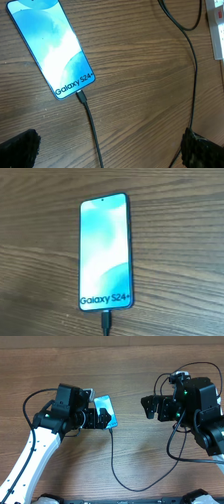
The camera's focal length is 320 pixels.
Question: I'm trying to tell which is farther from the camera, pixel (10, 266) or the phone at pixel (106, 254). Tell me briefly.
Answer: Of pixel (10, 266) and the phone at pixel (106, 254), the one sitting further away is pixel (10, 266).

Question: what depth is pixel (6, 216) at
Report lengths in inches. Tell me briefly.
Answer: Seen from the camera, pixel (6, 216) lies at a depth of 21.3 in.

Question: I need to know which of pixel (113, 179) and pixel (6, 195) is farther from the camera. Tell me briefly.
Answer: Depth comparison of pixel (113, 179) and pixel (6, 195): the farther is pixel (6, 195).

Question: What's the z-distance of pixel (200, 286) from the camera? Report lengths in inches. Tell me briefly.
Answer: Pixel (200, 286) lies at roughly 15.0 in from the camera.

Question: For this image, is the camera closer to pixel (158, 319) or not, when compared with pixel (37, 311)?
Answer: Yes.

